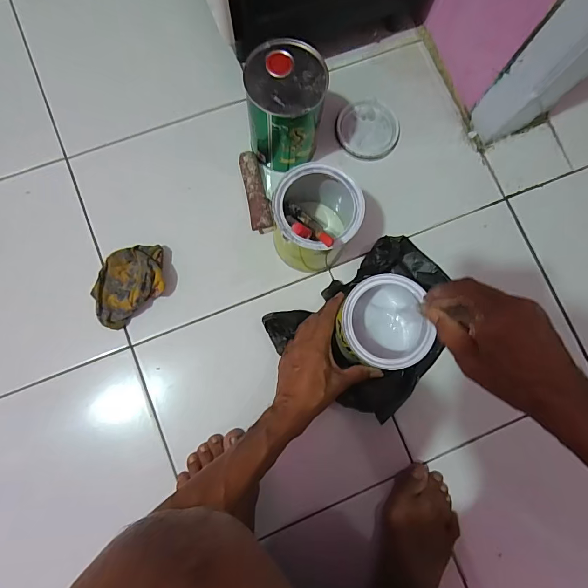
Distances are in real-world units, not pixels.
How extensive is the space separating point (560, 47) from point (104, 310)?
0.641m

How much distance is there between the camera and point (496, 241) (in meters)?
0.560

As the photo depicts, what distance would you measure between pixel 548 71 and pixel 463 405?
0.434 metres

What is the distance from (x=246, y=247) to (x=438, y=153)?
0.342 metres

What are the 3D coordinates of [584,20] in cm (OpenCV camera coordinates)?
(30.4, -28.6, 39.1)

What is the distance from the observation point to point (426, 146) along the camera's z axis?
1.945 feet

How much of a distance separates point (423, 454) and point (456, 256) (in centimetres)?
28.9

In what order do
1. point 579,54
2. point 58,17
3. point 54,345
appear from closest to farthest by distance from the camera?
point 579,54, point 58,17, point 54,345

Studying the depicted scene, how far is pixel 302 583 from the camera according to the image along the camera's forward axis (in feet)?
1.633

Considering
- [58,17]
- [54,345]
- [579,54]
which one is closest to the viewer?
[579,54]

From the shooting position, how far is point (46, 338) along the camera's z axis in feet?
1.969

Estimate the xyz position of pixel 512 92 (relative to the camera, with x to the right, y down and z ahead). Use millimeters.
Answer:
(296, -273, 507)

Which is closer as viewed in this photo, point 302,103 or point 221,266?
point 302,103

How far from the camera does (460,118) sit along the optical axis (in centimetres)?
59.3

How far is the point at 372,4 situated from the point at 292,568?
2.652ft

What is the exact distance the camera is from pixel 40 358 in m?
0.603

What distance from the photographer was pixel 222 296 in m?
0.611

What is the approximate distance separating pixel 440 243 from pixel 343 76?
305 mm

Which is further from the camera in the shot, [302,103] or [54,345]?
[54,345]

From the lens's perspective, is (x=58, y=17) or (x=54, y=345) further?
(x=54, y=345)

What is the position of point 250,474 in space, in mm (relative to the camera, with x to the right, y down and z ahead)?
(-41, 170, 353)

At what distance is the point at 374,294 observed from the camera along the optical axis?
491 mm

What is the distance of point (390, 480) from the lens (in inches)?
19.71
